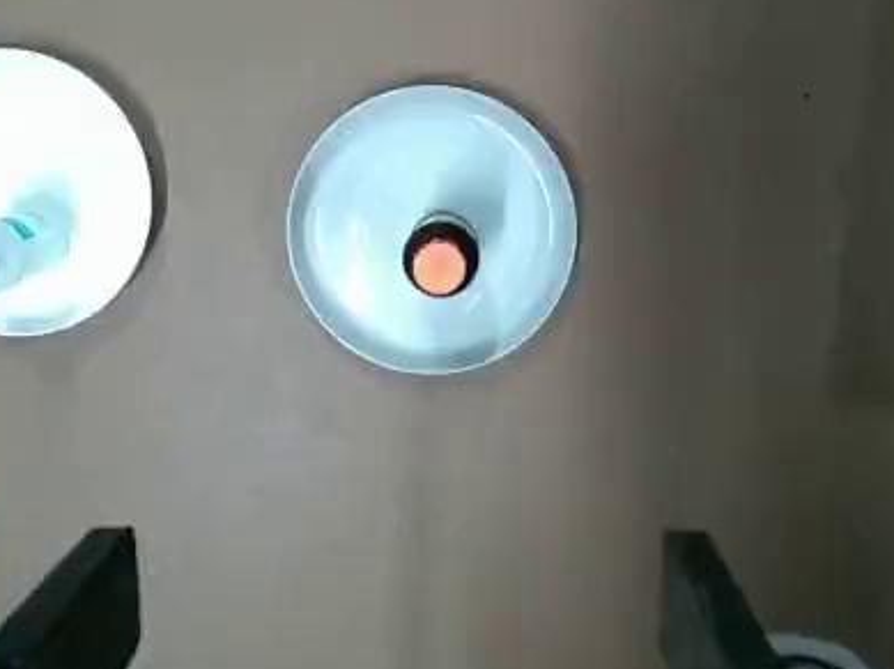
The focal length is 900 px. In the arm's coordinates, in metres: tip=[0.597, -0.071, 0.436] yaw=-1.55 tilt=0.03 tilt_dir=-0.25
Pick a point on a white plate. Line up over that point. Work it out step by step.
White plate: at (414, 152)
Where the gripper would land: (442, 289)
Offset right in the image ≈ -0.019 m
Offset up in the image ≈ 0.074 m
Image right, in the arm's axes = (cos(yaw), sin(yaw)) = (cos(-1.55), sin(-1.55)) = (0.021, -1.000)
Image up, in the arm's axes = (-sin(yaw), cos(yaw)) = (1.000, 0.021)
Move = offset right · image right + offset up · image up = -0.019 · (0.021, -1.000) + 0.074 · (1.000, 0.021) = (0.074, 0.021) m
Goal = tip + move = (0.597, -0.071) + (0.074, 0.021) = (0.671, -0.050) m
Distance to move = √(0.074² + 0.021²) = 0.077 m
Lined up to begin with (within 0.02 m)? 0.077 ≥ 0.02, so no
